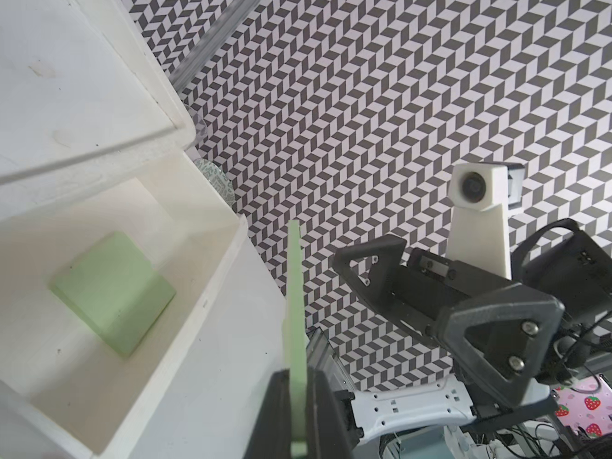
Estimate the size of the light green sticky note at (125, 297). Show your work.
Real size ~ 8.0 cm
Endpoints: (81, 255), (152, 323)
Size in the image = sqrt((152 - 81)**2 + (323 - 255)**2) = 98 px
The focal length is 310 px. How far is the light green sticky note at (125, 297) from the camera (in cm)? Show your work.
Distance from the camera = focal length * real size / size in the image = 310 * 8.0 / 98 = 25.3 cm
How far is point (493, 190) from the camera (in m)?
0.215
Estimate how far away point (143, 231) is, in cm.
32.3
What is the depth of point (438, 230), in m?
0.678
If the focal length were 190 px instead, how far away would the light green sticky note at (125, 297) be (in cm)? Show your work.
Distance from the camera = focal length * real size / size in the image = 190 * 8.0 / 98 = 15.5 cm
